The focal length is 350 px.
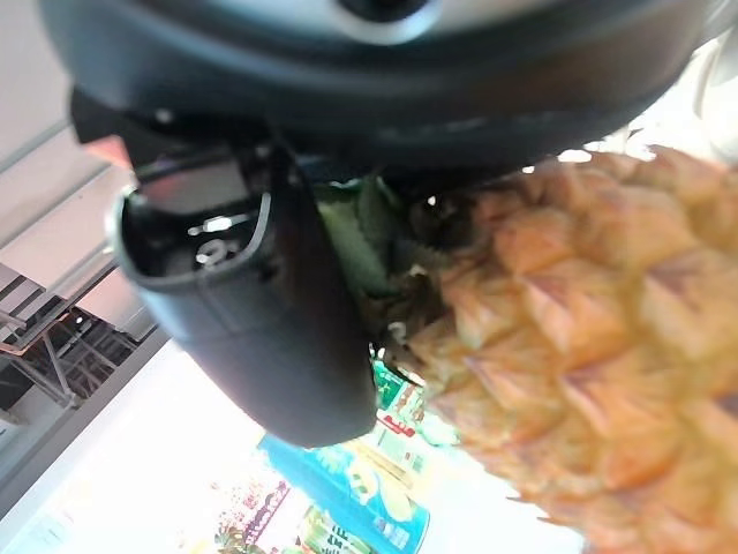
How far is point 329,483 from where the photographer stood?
35.0cm

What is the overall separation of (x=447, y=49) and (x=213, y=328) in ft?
0.183

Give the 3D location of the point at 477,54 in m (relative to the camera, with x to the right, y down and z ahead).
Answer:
(0.014, -0.029, 0.043)

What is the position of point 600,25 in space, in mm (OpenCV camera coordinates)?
(28, -31, 41)

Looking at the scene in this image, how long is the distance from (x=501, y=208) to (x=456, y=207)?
0.011 metres

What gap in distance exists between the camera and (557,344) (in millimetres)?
75

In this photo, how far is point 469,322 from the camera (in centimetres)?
8.2

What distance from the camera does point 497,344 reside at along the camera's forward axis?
0.080 m

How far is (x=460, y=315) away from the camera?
8.3 centimetres

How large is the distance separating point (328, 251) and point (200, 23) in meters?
0.040

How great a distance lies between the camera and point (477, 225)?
8.7cm

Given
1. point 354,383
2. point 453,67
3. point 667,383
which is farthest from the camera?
point 354,383

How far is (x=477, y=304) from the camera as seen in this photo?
82 mm

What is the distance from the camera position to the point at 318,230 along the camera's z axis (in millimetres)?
68

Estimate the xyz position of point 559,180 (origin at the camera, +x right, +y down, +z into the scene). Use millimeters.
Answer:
(47, -25, 83)

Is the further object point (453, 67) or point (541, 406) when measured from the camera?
point (541, 406)

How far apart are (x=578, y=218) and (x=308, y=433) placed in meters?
0.085

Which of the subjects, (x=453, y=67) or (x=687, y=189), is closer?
(x=453, y=67)

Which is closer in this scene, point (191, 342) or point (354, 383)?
point (191, 342)

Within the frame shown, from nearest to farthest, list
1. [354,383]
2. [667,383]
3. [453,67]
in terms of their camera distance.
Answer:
[453,67] < [667,383] < [354,383]

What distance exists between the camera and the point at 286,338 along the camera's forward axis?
2.68 inches

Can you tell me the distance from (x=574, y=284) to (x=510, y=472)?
48 millimetres
